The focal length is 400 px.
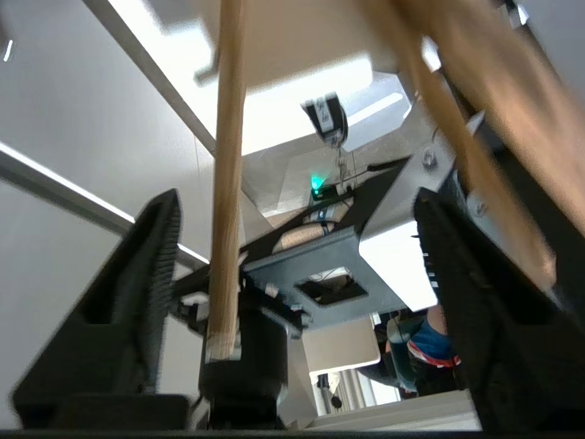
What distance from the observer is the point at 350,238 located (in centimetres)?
29.9

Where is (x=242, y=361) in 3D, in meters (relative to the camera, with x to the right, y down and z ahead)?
(-0.044, 0.124, 0.341)

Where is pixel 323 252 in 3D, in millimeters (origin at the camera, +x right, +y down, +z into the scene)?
(23, 26, 315)

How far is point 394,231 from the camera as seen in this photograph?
11.24 inches

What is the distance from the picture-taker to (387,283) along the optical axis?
1.129 feet

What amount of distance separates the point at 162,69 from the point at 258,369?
787 millimetres

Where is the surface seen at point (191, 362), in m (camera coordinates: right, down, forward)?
(-0.151, 0.212, 0.577)

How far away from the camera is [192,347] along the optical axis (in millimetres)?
598

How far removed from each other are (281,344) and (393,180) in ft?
0.596

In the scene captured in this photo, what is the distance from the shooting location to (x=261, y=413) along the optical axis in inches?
13.27

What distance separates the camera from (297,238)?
322 mm

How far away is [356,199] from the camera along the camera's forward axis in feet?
1.021

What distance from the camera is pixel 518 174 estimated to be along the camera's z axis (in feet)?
0.839

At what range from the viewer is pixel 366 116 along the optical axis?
2.153ft

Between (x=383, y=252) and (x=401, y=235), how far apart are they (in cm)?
2.3

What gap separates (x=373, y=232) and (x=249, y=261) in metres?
0.109
